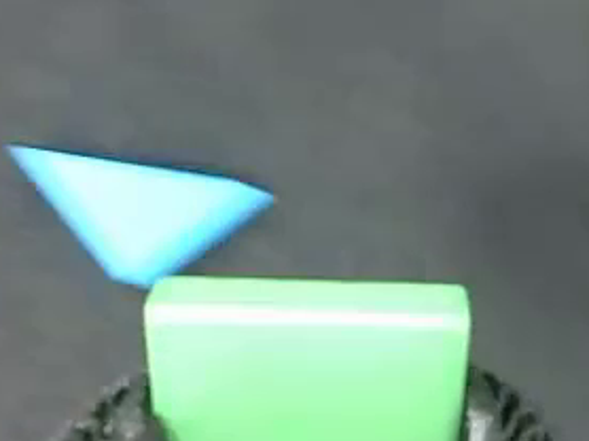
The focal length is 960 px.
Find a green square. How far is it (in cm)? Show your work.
Pixel: (306, 433)
Opposite edges: (156, 416), (461, 425)
Span in the image = sqrt((461 - 156)^2 + (425 - 416)^2) = 305 px
Actual span ≈ 3.8 cm
Distance = focal length * actual span / span in the image = 960 * 3.8 / 305 = 12.0 cm
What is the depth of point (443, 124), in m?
0.22
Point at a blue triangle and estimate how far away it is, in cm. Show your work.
Pixel: (140, 208)
Opposite edges: (124, 282), (142, 165)
Span in the image = sqrt((142 - 124)^2 + (282 - 165)^2) = 118 px
Actual span ≈ 2.5 cm
Distance = focal length * actual span / span in the image = 960 * 2.5 / 118 = 20.3 cm
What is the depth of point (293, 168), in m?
0.21
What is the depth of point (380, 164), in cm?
21.7
